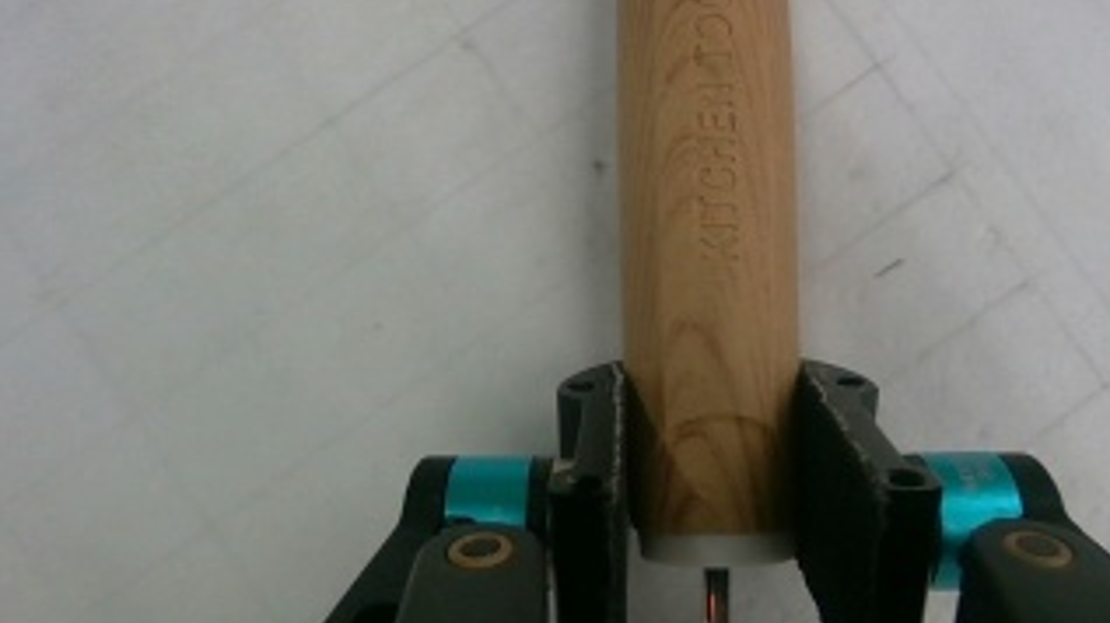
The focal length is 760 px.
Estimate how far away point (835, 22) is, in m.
0.114
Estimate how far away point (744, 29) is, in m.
0.087
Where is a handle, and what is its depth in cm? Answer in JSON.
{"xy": [705, 26], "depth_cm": 8.7}
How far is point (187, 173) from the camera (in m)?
0.112
